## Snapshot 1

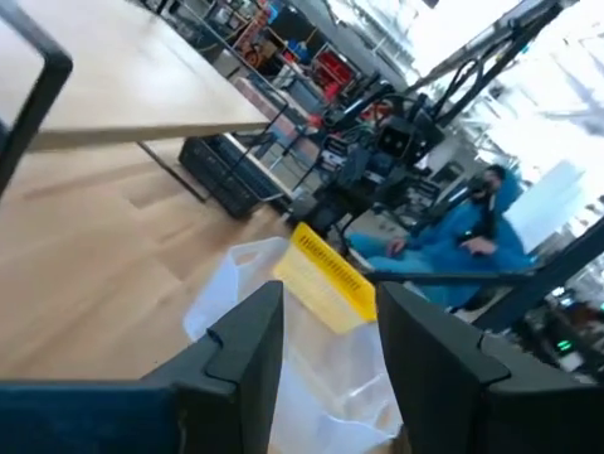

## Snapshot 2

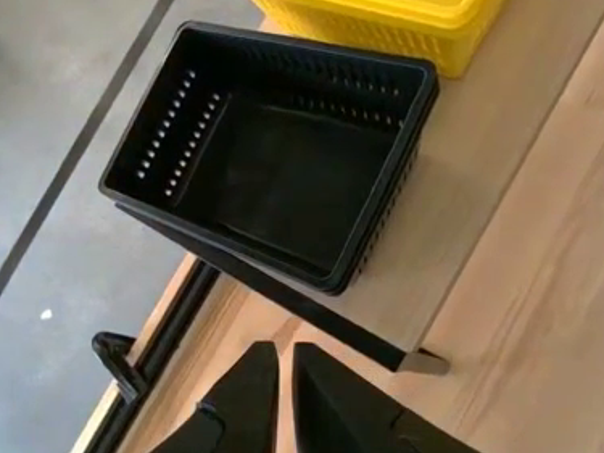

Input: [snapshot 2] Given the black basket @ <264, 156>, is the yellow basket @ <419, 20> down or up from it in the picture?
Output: up
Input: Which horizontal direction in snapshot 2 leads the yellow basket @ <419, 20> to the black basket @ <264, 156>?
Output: left
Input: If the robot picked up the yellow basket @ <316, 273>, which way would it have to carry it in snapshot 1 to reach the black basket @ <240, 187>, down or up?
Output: up
